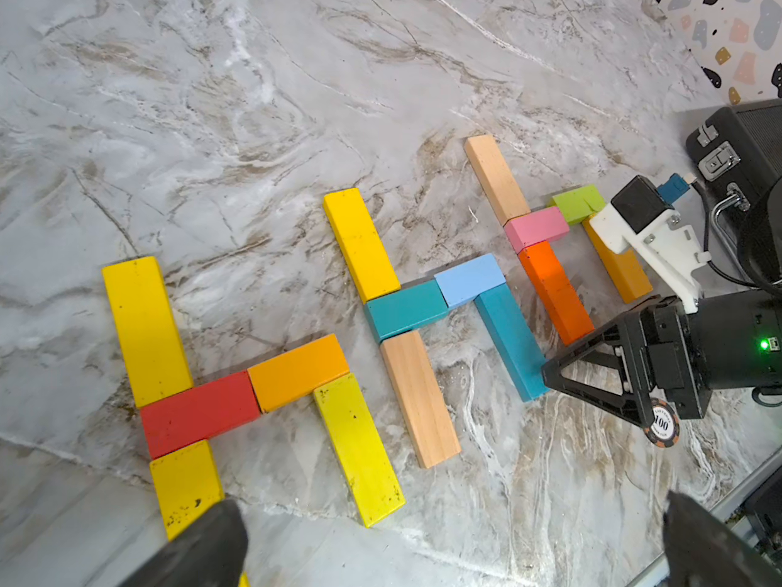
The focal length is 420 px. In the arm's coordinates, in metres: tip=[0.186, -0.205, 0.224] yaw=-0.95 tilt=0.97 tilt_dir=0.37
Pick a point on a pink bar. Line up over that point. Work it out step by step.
Pink bar: pixel (535, 225)
Going straight down, the gripper lands at: (339, 509)
Gap right in the image ≈ 0.154 m
Gap up in the image ≈ 0.223 m
Image right, in the arm's axes = (cos(yaw), sin(yaw)) = (cos(-0.95), sin(-0.95)) = (0.582, -0.813)
Image up, in the arm's axes = (-sin(yaw), cos(yaw)) = (0.813, 0.582)
Move = gap right × image right + gap up × image up = 0.154 × (0.582, -0.813) + 0.223 × (0.813, 0.582) = (0.271, 0.005) m
Goal = tip + move = (0.186, -0.205) + (0.271, 0.005) = (0.457, -0.200) m
Distance to move = √(0.271² + 0.005²) = 0.271 m
Lined up already (within 0.02 m)? 0.271 ≥ 0.02, so no
